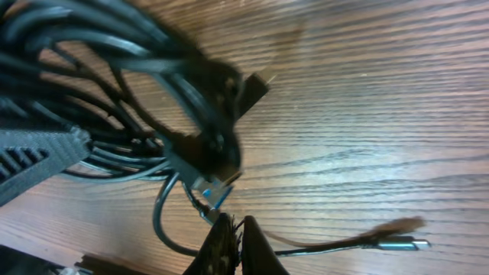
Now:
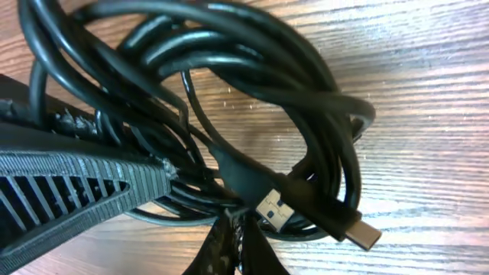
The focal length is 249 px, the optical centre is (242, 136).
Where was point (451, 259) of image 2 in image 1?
[375, 192]
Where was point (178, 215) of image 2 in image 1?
[110, 173]
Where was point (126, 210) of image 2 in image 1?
[56, 172]
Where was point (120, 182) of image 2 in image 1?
[40, 150]
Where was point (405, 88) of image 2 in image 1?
[323, 37]
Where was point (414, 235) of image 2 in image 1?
[344, 175]
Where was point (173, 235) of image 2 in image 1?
[148, 192]
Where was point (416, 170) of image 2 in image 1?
[341, 116]
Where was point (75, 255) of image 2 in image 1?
[72, 216]
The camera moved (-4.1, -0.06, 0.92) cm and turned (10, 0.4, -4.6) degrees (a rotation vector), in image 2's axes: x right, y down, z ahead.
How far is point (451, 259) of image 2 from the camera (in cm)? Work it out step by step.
Match in image 1: (375, 192)
Lens distortion: small
With the camera's turn undone = (375, 192) rotated by (-10, -0.4, 4.6) degrees = (374, 251)
Parallax in x = 374 - 451 = -77 px
Pixels from centre = 374 - 242 = 132 px
Depth = (focal length · move right - pixels from centre · move ahead) / parallax = (249 · (-4.1) - 132 · 0.92) / (-77) = (-1020.9 - 121.44) / (-77) = -1142.34 / (-77) = 14.8 cm
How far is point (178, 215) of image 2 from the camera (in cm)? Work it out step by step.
Match in image 1: (110, 173)
Lens distortion: small
With the camera's turn undone = (110, 173) rotated by (-10, -0.4, 4.6) degrees = (98, 208)
Parallax in x = 98 - 178 = -80 px
Pixels from centre = 98 - 242 = -144 px
Depth = (focal length · move right - pixels from centre · move ahead) / parallax = (249 · (-4.1) - (-144) · 0.92) / (-80) = (-1020.9 - (-132.48)) / (-80) = -888.42 / (-80) = 11.1 cm
